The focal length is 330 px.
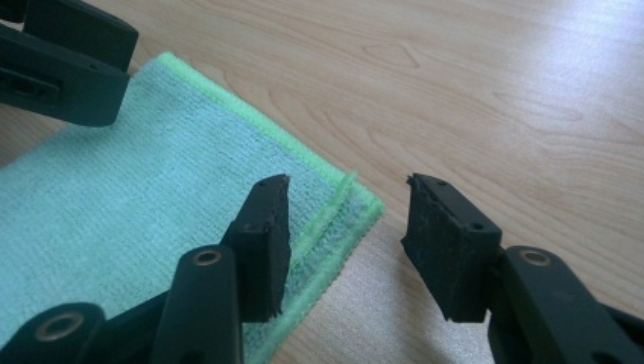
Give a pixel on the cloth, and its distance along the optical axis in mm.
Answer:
(137, 188), 107 mm

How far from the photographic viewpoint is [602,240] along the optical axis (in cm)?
11.2

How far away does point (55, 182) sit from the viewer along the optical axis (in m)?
0.109

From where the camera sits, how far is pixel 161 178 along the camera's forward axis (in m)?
0.109

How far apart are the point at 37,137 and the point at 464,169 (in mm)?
191

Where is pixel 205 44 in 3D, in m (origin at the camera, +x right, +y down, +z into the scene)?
(-0.064, -0.076, 0.183)

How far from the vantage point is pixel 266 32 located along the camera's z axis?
0.610 feet

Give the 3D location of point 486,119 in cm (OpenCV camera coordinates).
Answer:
(7.2, -2.7, 14.4)

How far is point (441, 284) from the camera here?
0.075m

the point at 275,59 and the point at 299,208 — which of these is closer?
the point at 299,208

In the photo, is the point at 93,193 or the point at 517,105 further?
the point at 517,105

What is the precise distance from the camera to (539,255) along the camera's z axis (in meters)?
0.063

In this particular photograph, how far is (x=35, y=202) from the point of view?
103mm

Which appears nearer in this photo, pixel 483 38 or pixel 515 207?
pixel 515 207

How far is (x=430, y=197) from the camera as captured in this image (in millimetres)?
82

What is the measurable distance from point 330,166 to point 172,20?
0.518 ft

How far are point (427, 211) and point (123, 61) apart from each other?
15.4 cm

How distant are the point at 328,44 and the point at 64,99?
121 mm
